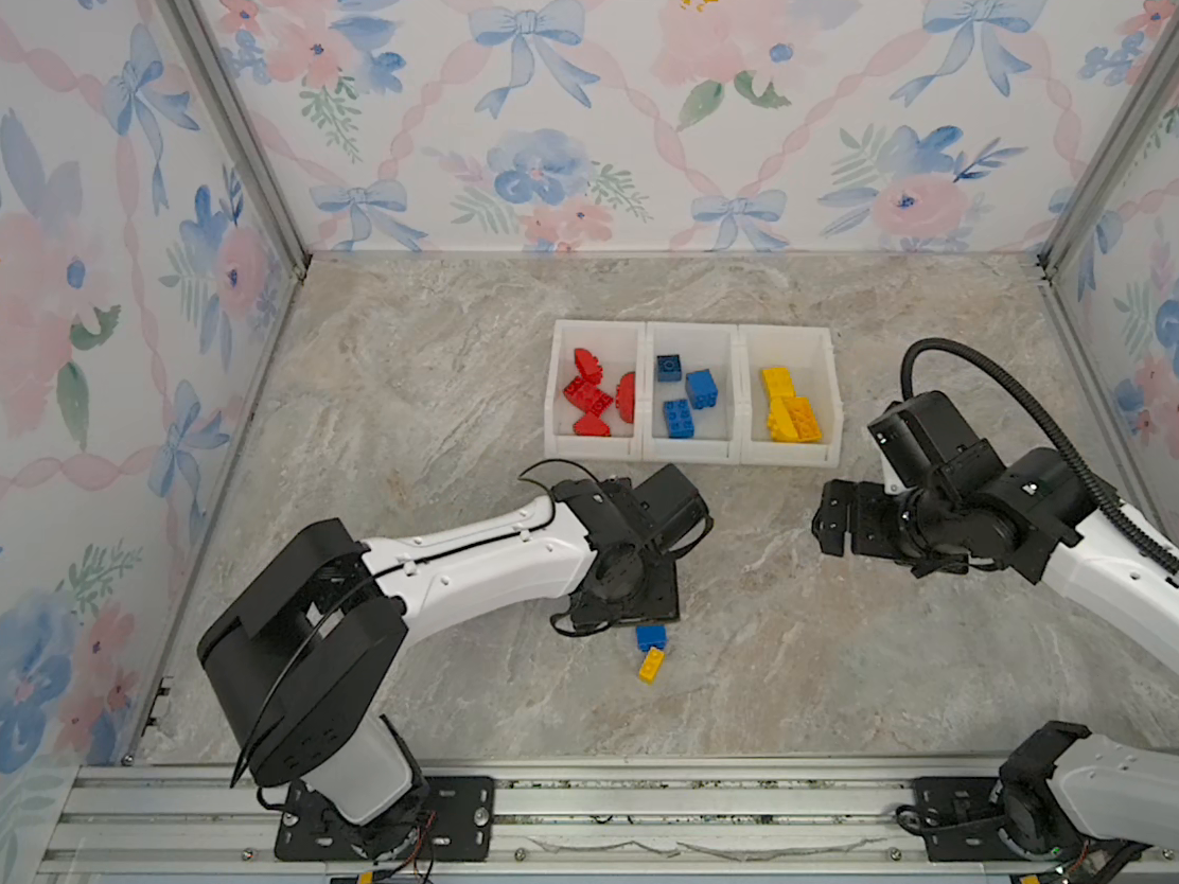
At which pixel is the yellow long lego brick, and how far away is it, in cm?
(781, 430), 100.4 cm
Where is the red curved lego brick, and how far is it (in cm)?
(590, 374), 106.9 cm
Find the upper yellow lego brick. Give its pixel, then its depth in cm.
(780, 385), 106.0 cm
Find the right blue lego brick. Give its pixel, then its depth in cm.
(702, 385), 105.2 cm
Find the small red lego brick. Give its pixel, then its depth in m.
(593, 425), 1.032 m
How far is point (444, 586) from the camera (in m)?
0.493
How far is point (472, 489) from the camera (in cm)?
98.2
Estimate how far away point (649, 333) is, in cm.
104.1
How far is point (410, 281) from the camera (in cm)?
120.7
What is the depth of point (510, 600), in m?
0.555
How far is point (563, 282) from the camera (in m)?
1.206
